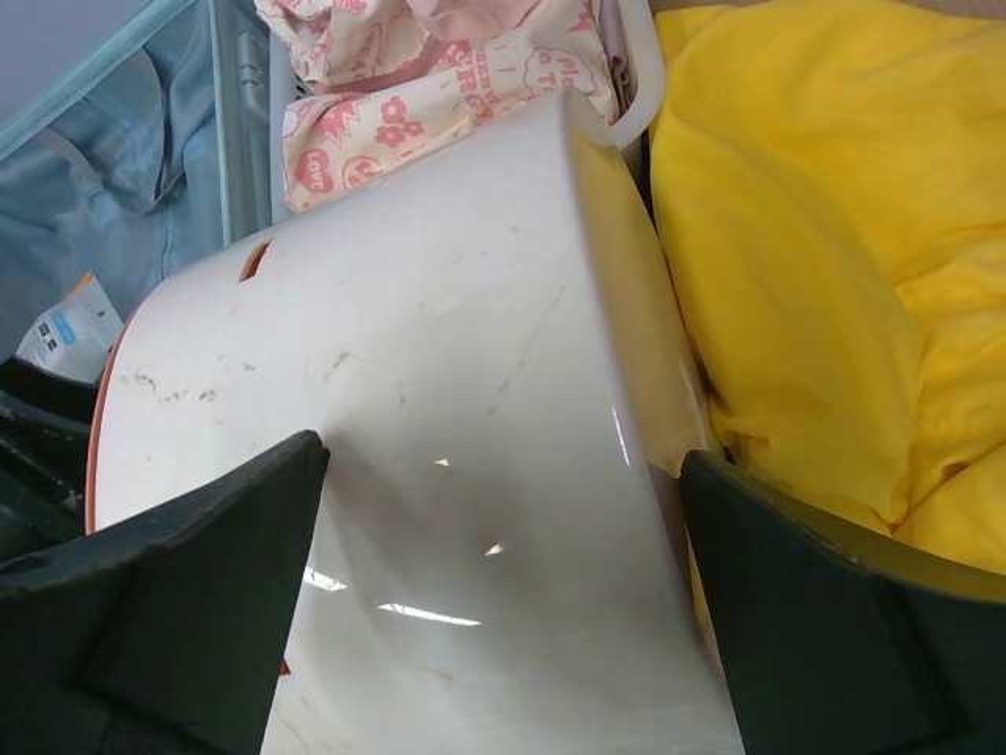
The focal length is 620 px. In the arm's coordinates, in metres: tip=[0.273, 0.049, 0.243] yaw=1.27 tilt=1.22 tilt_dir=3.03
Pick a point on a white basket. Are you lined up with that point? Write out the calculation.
White basket: pixel (645, 90)
Where the gripper would land if it went straight down: (501, 464)
Error right in the image ≈ 0.017 m
Error up in the image ≈ 0.205 m
Image right, in the arm's axes = (cos(yaw), sin(yaw)) = (cos(1.27), sin(1.27)) = (0.296, 0.955)
Image up, in the arm's axes = (-sin(yaw), cos(yaw)) = (-0.955, 0.296)
Move = error right × image right + error up × image up = 0.017 × (0.296, 0.955) + 0.205 × (-0.955, 0.296) = (-0.191, 0.077) m
New position = tip + move = (0.273, 0.049) + (-0.191, 0.077) = (0.082, 0.126) m
Distance to move = √((-0.191)² + 0.077²) = 0.206 m
Lined up (within 0.02 m)? 0.206 ≥ 0.02, so no
